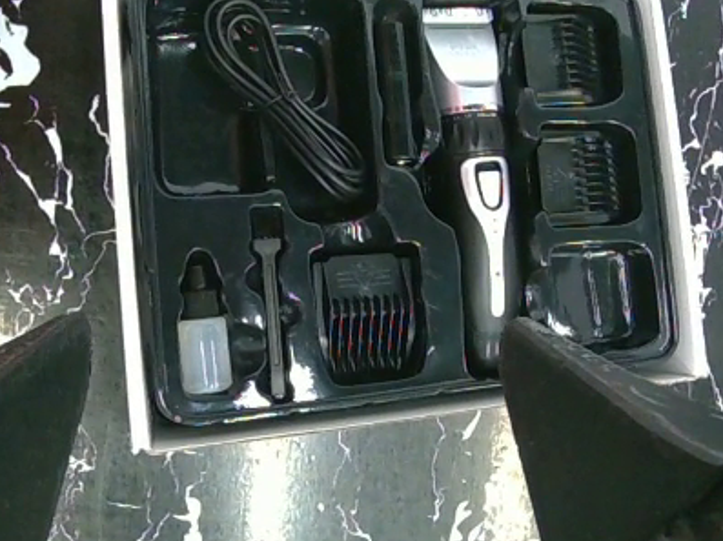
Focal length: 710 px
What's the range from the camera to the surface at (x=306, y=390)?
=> Estimated at 31 centimeters.
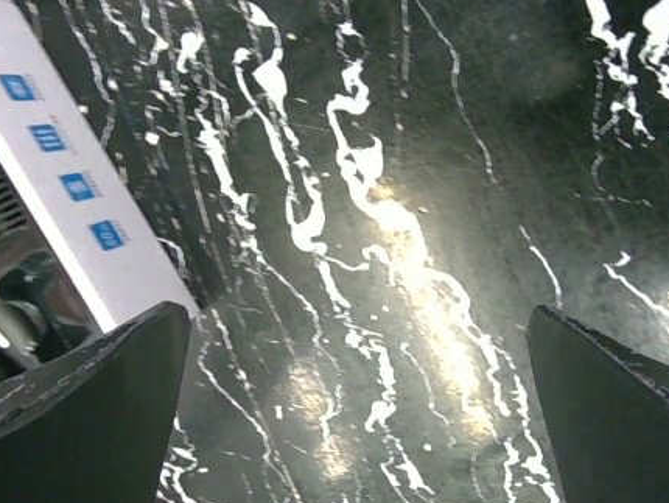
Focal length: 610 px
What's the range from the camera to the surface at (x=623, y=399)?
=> Estimated at 10 centimeters.
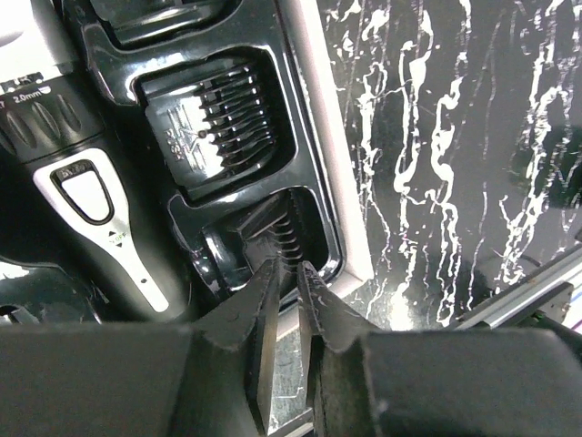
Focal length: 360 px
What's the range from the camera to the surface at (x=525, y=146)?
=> Estimated at 33 centimeters.
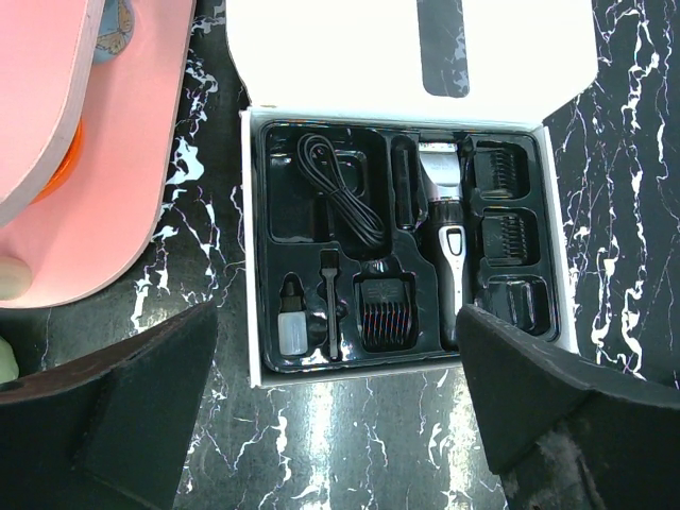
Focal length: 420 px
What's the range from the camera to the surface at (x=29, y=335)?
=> Estimated at 31 centimeters.
